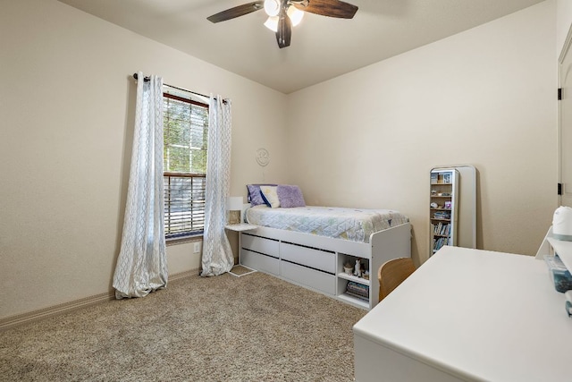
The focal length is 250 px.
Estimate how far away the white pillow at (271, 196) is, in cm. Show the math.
Edge pixels: (271, 185), (271, 208)
Actual size ≈ 31.0 cm
Apparent size = 208 - 185 = 23 px
Depth = focal length × actual size / apparent size = 250 × 31.0 / 23 = 337.0 cm
